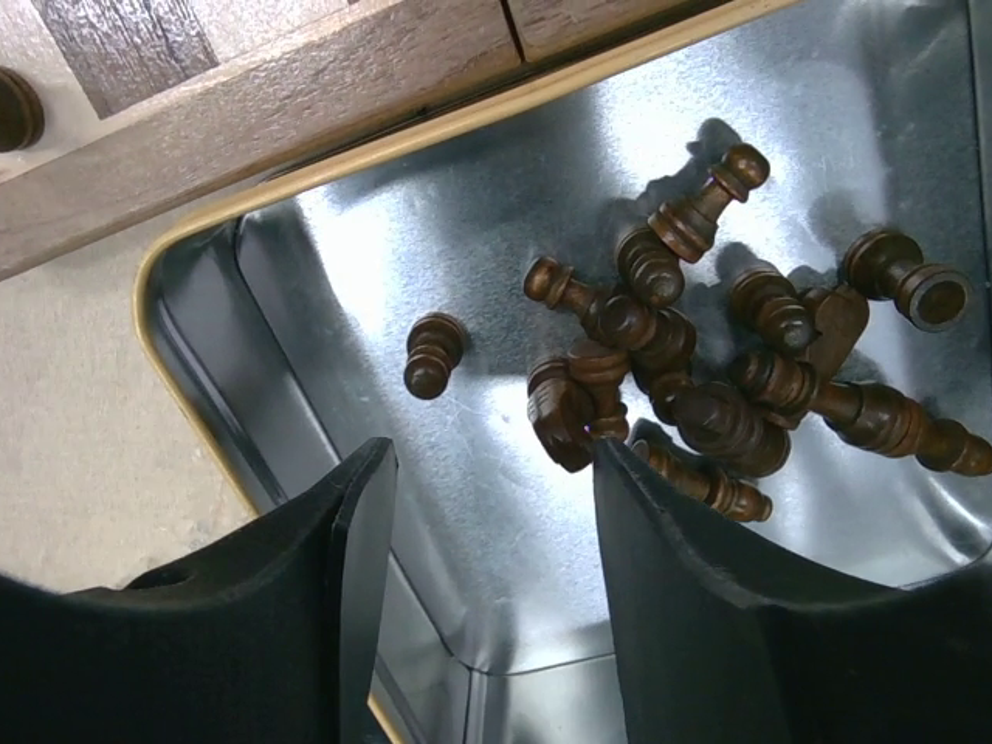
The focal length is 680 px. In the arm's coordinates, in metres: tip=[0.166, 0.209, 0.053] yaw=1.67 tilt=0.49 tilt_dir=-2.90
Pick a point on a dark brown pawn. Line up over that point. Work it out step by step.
Dark brown pawn: pixel (436, 340)
Where the gripper would land: (506, 373)
Gap right in the image: about -0.018 m
Gap up in the image: about 0.014 m
Image right, in the arm's axes = (cos(yaw), sin(yaw)) = (cos(1.67), sin(1.67)) = (-0.099, 0.995)
Image up, in the arm's axes = (-sin(yaw), cos(yaw)) = (-0.995, -0.099)
Move = gap right * image right + gap up * image up = -0.018 * (-0.099, 0.995) + 0.014 * (-0.995, -0.099) = (-0.012, -0.019) m
Goal = tip + move = (0.166, 0.209) + (-0.012, -0.019) = (0.154, 0.190) m
Length of the move = sqrt((-0.012)^2 + (-0.019)^2) = 0.022 m
Lined up before the move (within 0.02 m)? 0.022 >= 0.02, so no
